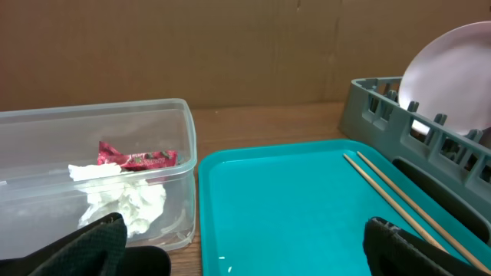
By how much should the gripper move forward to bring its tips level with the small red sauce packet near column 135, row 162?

The small red sauce packet near column 135, row 162: 22.2 centimeters.

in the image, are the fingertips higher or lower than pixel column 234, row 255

In the image, the fingertips appear higher than pixel column 234, row 255.

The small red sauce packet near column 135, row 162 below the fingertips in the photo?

No.

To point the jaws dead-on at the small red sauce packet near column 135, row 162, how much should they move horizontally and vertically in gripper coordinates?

Aligning the claw with the small red sauce packet near column 135, row 162 in the gripper's own frame takes 15.2 centimeters to the left and 10.7 centimeters down.

